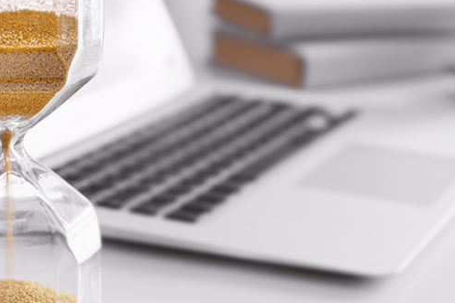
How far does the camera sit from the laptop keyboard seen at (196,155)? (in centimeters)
It's 72.0 centimeters away.
